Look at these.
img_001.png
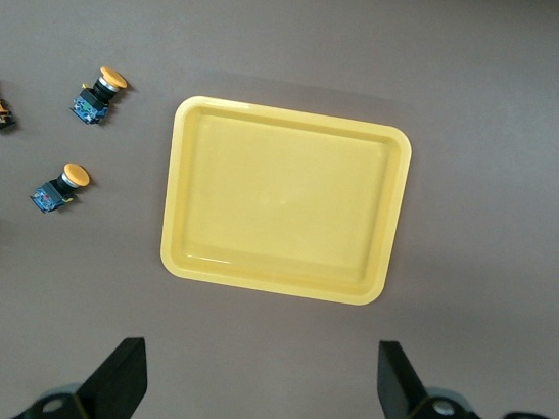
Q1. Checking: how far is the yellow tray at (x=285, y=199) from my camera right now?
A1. ~59.4 centimeters.

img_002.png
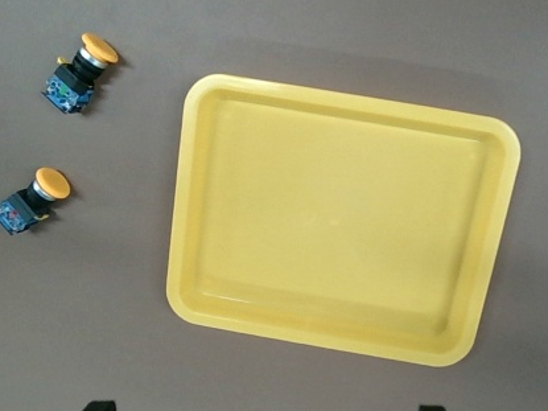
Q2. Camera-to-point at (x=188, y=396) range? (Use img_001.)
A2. ~66.1 centimeters.

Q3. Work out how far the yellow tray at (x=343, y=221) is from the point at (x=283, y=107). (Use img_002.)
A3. ~13.5 centimeters.

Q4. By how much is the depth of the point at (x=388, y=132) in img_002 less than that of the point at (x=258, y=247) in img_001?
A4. 8.6 centimeters.

